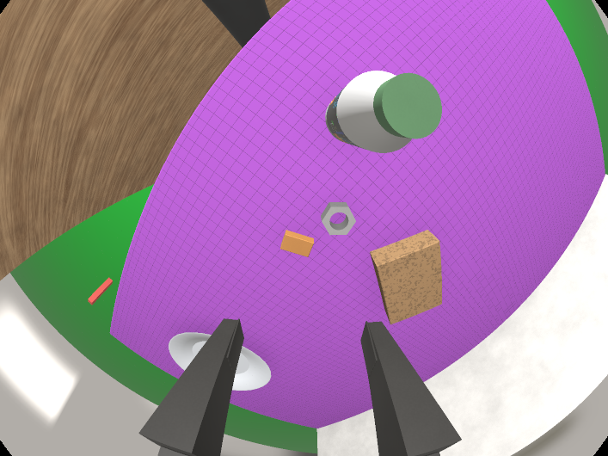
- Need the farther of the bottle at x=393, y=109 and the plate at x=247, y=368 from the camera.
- Farther: the plate
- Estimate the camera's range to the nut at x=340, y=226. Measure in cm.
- Depth: 25.2 centimetres.
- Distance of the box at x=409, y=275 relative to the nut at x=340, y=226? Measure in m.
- Close to 0.105 metres.
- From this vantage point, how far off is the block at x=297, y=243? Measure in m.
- I'd say 0.257 metres.
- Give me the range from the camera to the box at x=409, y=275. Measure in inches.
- About 9.9 inches.
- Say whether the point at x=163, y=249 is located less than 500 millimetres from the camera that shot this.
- yes
